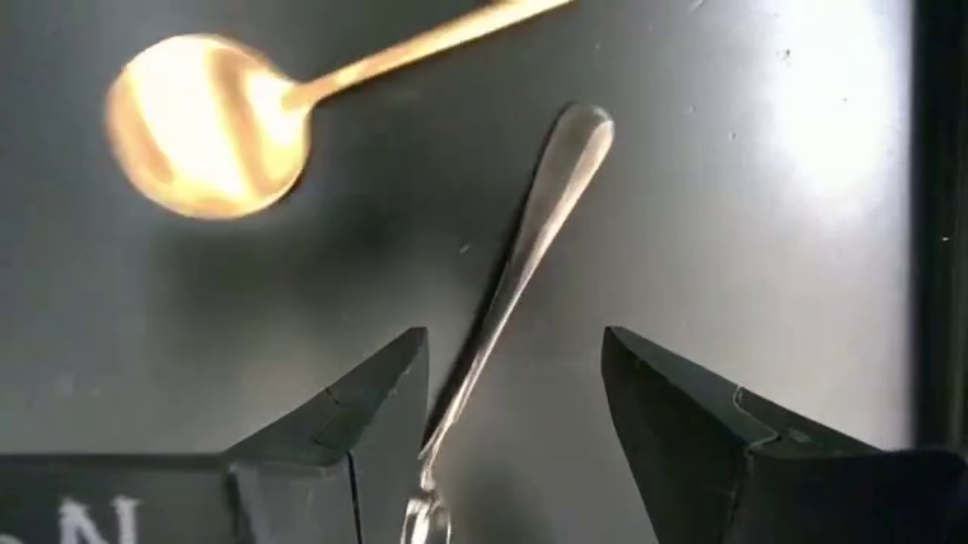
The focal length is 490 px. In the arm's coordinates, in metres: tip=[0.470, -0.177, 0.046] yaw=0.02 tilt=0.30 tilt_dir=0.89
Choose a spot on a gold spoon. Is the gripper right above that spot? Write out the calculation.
Gold spoon: at (204, 129)
Spot straight below the gripper: (485, 309)
Error right in the picture ~ -0.074 m
Error up in the picture ~ 0.051 m
Picture right, in the arm's axes = (cos(yaw), sin(yaw)) = (cos(0.02), sin(0.02)) = (1.000, 0.020)
Picture up, in the arm's axes = (-sin(yaw), cos(yaw)) = (-0.020, 1.000)
Move = error right * picture right + error up * picture up = -0.074 * (1.000, 0.020) + 0.051 * (-0.020, 1.000) = (-0.075, 0.050) m
New position = tip + move = (0.470, -0.177) + (-0.075, 0.050) = (0.395, -0.127) m
Distance to move = sqrt((-0.075)**2 + 0.050**2) = 0.090 m
Lined up (within 0.02 m)? 0.090 >= 0.02, so no
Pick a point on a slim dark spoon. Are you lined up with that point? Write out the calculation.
Slim dark spoon: at (521, 248)
Spot straight below the gripper: (485, 309)
Error right in the picture ~ 0.010 m
Error up in the picture ~ 0.019 m
Picture right, in the arm's axes = (cos(yaw), sin(yaw)) = (cos(0.02), sin(0.02)) = (1.000, 0.020)
Picture up, in the arm's axes = (-sin(yaw), cos(yaw)) = (-0.020, 1.000)
Move = error right * picture right + error up * picture up = 0.010 * (1.000, 0.020) + 0.019 * (-0.020, 1.000) = (0.010, 0.019) m
New position = tip + move = (0.470, -0.177) + (0.010, 0.019) = (0.480, -0.158) m
Distance to move = sqrt(0.010**2 + 0.019**2) = 0.021 m
Lined up (within 0.02 m)? 0.021 >= 0.02, so no
